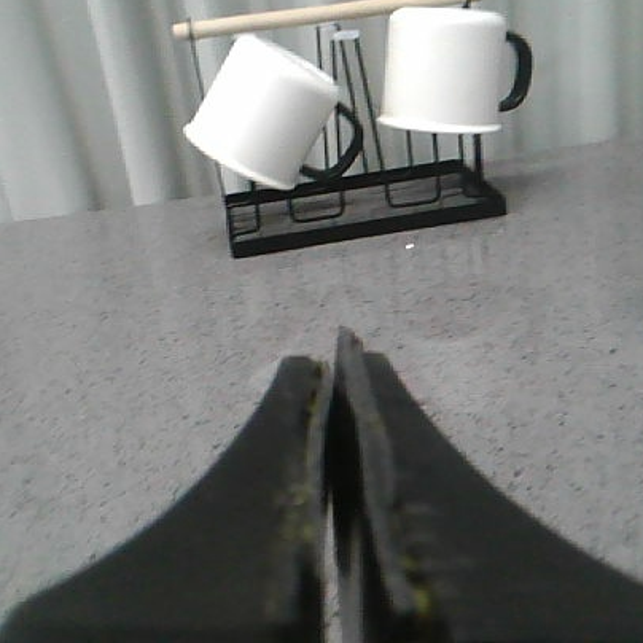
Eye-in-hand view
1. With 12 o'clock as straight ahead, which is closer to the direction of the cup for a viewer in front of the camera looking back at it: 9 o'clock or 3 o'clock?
9 o'clock
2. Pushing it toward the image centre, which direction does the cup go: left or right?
Left
